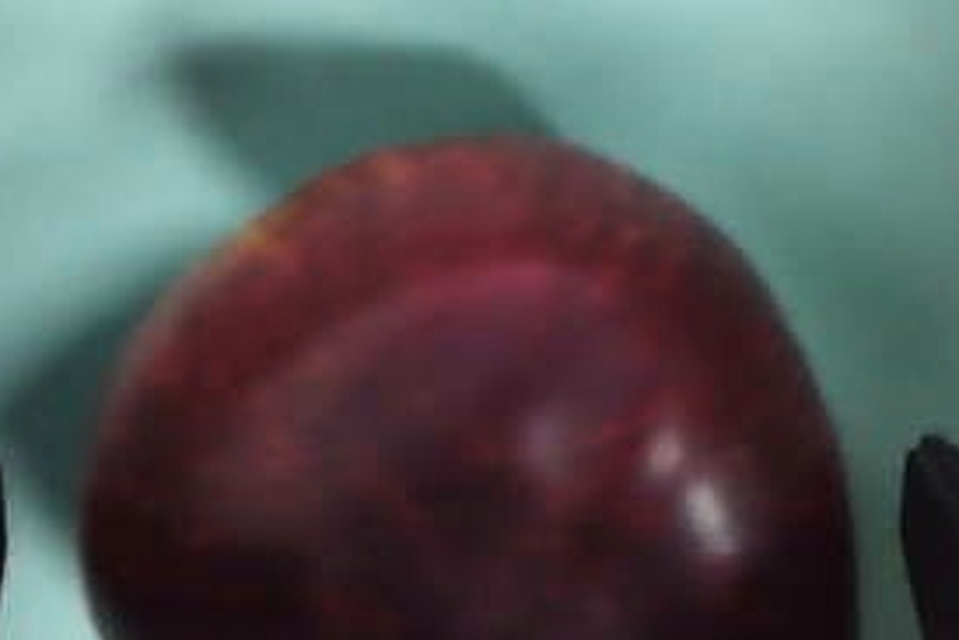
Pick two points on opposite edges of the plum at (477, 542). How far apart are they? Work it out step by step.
True size ≈ 5.6 cm
Edges: (82, 542), (852, 542)
Size in the image = 852 - 82 = 770 px
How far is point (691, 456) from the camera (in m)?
0.109
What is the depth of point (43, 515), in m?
0.152
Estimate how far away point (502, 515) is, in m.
0.105
